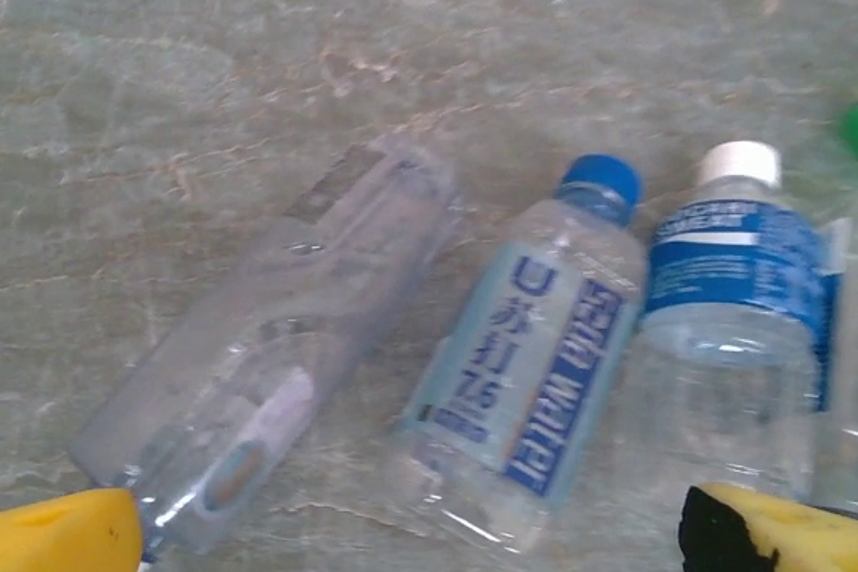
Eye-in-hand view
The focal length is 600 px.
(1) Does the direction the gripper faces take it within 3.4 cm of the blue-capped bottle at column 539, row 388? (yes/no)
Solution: No
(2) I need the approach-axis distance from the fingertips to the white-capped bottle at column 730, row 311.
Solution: Around 12.0 cm
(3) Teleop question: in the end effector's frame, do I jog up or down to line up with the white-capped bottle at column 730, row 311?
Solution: Down
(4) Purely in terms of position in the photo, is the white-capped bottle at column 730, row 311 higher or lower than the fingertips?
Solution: Higher
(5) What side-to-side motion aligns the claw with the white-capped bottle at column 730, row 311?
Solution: 11.6 cm right
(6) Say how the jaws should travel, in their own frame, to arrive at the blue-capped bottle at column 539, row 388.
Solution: 4.3 cm right, 3.6 cm down, 8.8 cm forward
